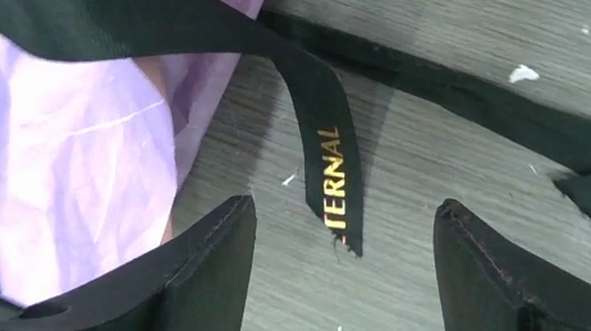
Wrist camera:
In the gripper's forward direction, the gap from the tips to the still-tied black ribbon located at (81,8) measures 2.2cm.
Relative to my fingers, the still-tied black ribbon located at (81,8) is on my left.
